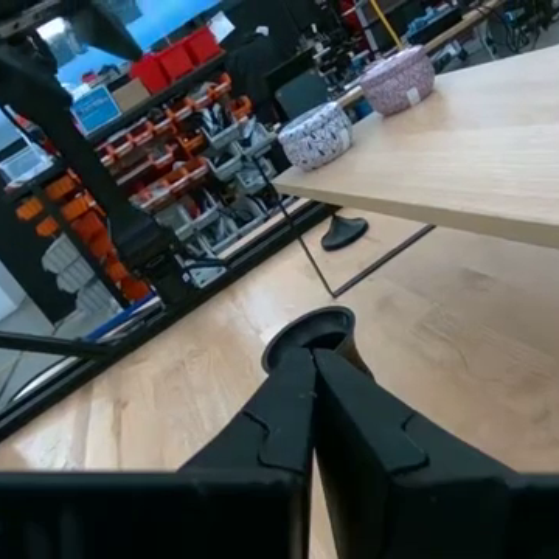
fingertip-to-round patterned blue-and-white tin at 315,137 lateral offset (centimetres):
right: 3.8
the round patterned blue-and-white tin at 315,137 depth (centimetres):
43.3
